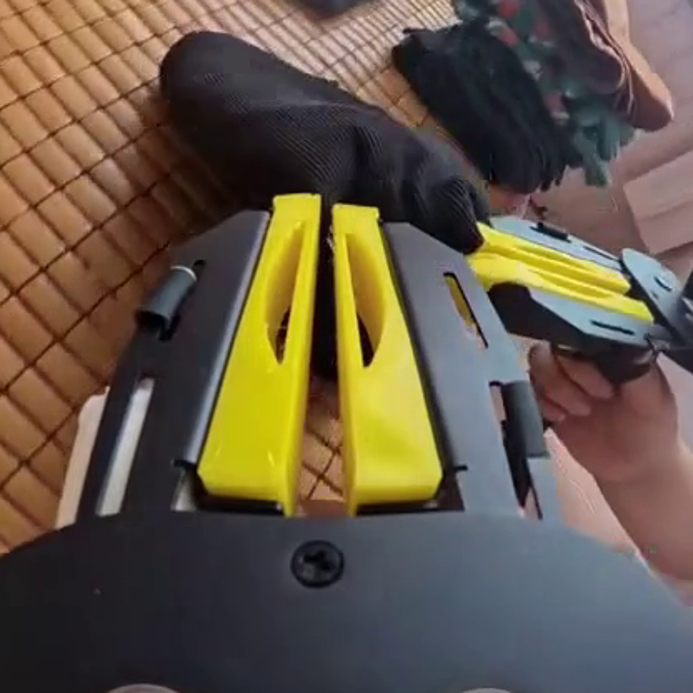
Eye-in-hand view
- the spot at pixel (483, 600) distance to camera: 54 millimeters
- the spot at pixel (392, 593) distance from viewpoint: 55 millimeters
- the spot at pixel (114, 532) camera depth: 57 millimeters
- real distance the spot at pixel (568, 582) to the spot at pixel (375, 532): 26 millimeters
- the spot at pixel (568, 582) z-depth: 55 millimeters
